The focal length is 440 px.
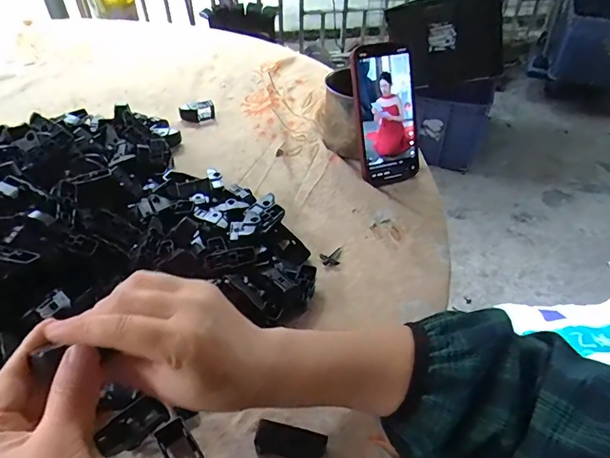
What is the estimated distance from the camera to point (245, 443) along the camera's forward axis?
1.056 ft

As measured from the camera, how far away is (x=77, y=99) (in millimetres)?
704

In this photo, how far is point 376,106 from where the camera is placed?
525 millimetres

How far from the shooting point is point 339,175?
1.818 feet

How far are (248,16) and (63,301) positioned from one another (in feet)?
8.652

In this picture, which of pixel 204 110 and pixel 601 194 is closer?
pixel 204 110

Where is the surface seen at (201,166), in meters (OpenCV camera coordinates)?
(-0.137, -0.083, 0.585)

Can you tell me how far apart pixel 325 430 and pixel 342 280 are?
0.481ft

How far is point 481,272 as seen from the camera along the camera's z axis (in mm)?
1562

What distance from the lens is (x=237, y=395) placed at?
0.258 m

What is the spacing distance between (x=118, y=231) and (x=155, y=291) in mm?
186

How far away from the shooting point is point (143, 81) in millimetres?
773

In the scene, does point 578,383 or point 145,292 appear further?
point 578,383

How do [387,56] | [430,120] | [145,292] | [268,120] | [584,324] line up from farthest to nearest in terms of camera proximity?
[430,120] → [584,324] → [268,120] → [387,56] → [145,292]

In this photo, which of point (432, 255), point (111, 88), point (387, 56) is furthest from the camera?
point (111, 88)

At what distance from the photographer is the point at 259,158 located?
0.588m

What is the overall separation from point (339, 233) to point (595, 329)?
115.6cm

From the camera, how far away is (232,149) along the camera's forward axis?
0.611 m

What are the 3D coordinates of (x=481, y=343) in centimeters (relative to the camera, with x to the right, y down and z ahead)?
(11.9, 7.7, 29.8)

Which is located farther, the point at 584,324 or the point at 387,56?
the point at 584,324

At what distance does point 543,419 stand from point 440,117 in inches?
70.23

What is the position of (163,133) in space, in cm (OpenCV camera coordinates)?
(-19.2, -12.9, 59.4)

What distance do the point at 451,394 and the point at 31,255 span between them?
327mm
